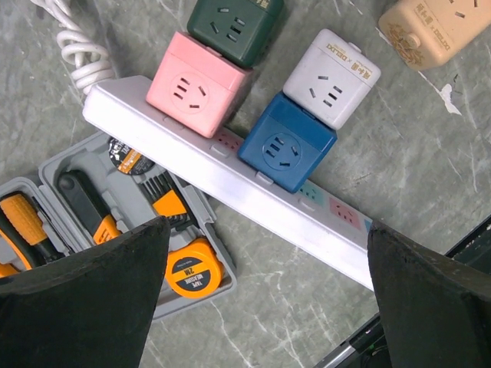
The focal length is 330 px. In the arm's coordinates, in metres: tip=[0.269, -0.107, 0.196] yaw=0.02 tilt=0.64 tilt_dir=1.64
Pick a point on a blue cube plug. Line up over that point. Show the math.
Blue cube plug: at (286, 146)
Going straight down, the gripper lands at: (280, 169)
Gap right in the image: about 0.005 m
Gap up in the image: about 0.020 m
Image right, in the arm's axes = (cos(yaw), sin(yaw)) = (cos(0.02), sin(0.02)) = (1.000, 0.020)
Image up, in the arm's axes = (-sin(yaw), cos(yaw)) = (-0.020, 1.000)
Move = gap right * image right + gap up * image up = 0.005 * (1.000, 0.020) + 0.020 * (-0.020, 1.000) = (0.005, 0.020) m
Target = tip + move = (0.269, -0.107) + (0.005, 0.020) = (0.274, -0.087) m
Distance to move = sqrt(0.005^2 + 0.020^2) = 0.021 m
Lined up before moving (within 0.02 m)? 0.021 >= 0.02, so no
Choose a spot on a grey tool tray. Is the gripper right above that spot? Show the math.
Grey tool tray: at (85, 157)
Going straight down, the gripper lands at: (280, 169)
Gap right in the image: about -0.198 m
Gap up in the image: about -0.003 m
Image right, in the arm's axes = (cos(yaw), sin(yaw)) = (cos(0.02), sin(0.02)) = (1.000, 0.020)
Image up, in the arm's axes = (-sin(yaw), cos(yaw)) = (-0.020, 1.000)
Move = gap right * image right + gap up * image up = -0.198 * (1.000, 0.020) + (-0.003) * (-0.020, 1.000) = (-0.198, -0.007) m
Target = tip + move = (0.269, -0.107) + (-0.198, -0.007) = (0.071, -0.114) m
Distance to move = sqrt((-0.198)^2 + (-0.007)^2) = 0.198 m
Lined up (within 0.02 m)? 0.198 >= 0.02, so no
